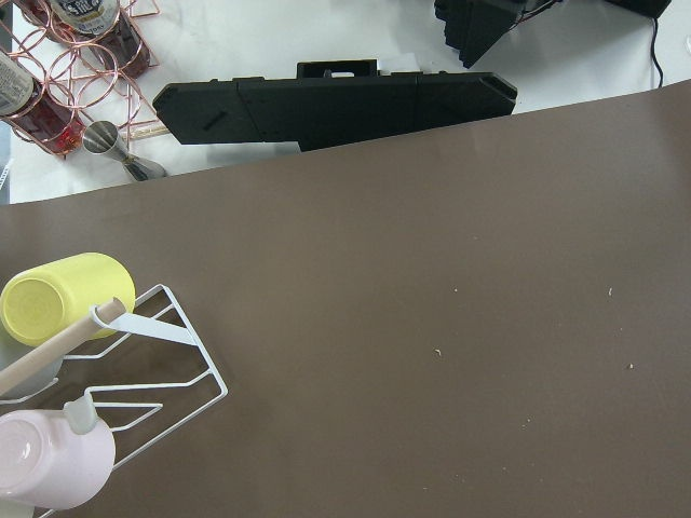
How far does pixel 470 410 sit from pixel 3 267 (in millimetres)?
511

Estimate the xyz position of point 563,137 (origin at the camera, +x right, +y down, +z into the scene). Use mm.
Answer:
(228, -131, 528)

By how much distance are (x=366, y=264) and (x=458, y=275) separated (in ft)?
0.303

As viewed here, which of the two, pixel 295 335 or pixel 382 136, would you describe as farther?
pixel 382 136

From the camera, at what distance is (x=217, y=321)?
1.675 ft

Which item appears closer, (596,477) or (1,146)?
(596,477)

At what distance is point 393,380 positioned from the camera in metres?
0.483

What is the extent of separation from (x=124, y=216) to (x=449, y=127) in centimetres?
36.5

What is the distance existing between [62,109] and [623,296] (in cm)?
68.0

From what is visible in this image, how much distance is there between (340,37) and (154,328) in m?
0.488

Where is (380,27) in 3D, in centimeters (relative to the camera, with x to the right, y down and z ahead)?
(4.8, -32.6, 69.7)

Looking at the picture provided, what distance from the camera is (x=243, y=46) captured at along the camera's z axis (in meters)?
0.707

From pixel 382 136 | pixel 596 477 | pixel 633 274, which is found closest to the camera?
pixel 596 477

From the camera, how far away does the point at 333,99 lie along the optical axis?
0.533 meters

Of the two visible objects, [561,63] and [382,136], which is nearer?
[382,136]

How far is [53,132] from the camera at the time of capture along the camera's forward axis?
0.631 m

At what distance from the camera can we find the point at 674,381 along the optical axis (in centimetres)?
46.2

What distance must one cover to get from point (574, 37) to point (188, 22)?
53.9 centimetres

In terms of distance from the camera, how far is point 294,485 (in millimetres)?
467

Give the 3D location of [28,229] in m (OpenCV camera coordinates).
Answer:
(-0.350, -0.036, 0.551)

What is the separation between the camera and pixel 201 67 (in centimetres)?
70.5

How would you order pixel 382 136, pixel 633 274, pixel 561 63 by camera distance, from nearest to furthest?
1. pixel 633 274
2. pixel 382 136
3. pixel 561 63

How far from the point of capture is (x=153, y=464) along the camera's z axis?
1.579ft
